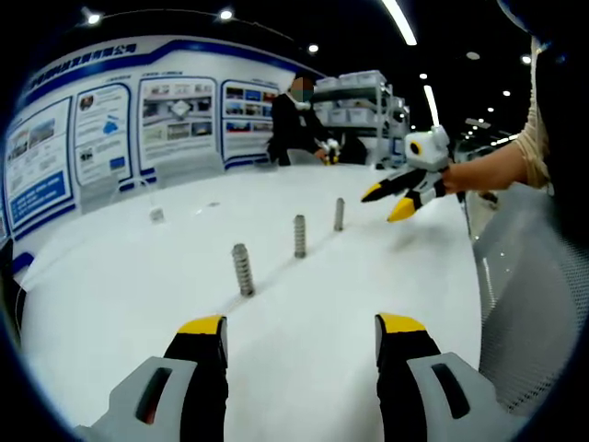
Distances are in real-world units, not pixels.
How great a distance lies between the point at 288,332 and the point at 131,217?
573mm

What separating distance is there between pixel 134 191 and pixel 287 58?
2830 millimetres

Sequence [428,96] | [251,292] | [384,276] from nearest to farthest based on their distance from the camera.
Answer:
[251,292] < [384,276] < [428,96]

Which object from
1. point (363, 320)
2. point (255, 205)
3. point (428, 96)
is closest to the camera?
point (363, 320)

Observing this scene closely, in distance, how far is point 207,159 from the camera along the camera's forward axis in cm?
104.7

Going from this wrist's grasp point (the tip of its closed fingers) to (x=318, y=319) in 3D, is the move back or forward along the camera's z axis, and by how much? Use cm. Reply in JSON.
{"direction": "forward", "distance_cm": 5.0}

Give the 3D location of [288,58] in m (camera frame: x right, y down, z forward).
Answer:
(-0.141, -2.637, 2.251)

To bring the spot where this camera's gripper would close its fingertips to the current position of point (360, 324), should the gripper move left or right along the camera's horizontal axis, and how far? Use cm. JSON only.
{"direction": "right", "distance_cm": 5.4}

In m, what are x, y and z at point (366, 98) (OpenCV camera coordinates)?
(1.034, -1.899, 2.335)

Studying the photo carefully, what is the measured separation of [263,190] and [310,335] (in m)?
0.57

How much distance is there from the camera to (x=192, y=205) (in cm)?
50.7

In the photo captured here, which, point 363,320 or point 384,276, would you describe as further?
point 384,276

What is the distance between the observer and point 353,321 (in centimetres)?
15.9

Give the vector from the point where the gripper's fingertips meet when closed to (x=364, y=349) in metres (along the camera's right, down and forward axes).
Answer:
(0.052, 0.043, 0.014)

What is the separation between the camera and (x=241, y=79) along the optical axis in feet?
6.26

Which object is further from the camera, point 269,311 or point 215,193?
point 215,193

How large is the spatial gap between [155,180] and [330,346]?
85.75 inches

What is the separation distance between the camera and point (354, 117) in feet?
7.57

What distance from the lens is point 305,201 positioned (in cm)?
52.3

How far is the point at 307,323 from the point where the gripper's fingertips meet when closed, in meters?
0.05

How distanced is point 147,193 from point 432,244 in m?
1.09

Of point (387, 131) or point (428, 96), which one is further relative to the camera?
point (428, 96)

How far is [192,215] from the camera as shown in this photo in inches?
16.68

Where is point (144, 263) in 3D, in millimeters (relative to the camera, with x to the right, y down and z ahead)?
(-236, 59, 230)

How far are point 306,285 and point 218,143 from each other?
2295 millimetres

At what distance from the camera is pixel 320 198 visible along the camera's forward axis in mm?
546

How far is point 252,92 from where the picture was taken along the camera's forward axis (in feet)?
6.86
